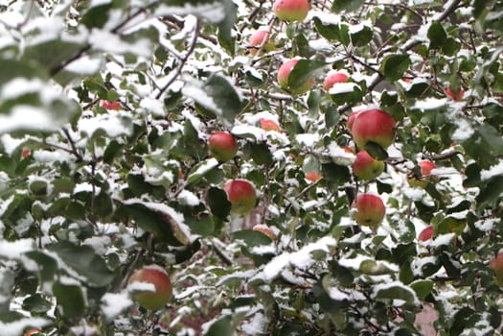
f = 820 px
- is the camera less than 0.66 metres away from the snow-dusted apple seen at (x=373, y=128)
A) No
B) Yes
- A) No
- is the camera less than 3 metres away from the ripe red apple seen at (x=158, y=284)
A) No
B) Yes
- B) Yes
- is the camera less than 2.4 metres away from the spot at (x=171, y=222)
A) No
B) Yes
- B) Yes
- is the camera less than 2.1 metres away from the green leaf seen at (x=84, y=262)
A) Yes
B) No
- A) Yes
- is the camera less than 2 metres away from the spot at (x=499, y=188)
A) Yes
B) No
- A) Yes
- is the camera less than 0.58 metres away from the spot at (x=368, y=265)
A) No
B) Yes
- A) No
